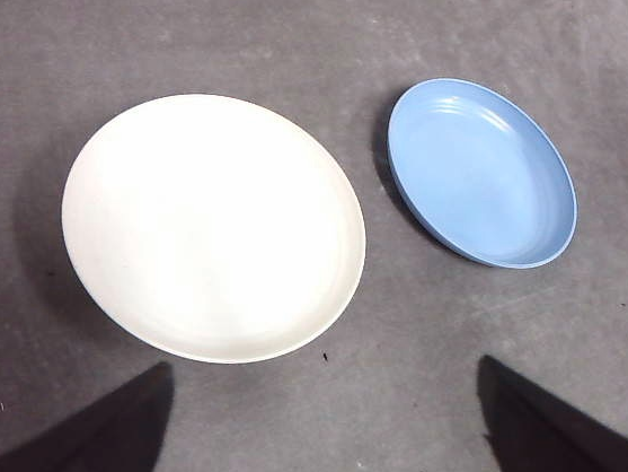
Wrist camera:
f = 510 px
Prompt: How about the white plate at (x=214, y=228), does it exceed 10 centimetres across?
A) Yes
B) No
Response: A)

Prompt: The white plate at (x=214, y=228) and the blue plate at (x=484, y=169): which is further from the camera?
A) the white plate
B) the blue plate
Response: B)

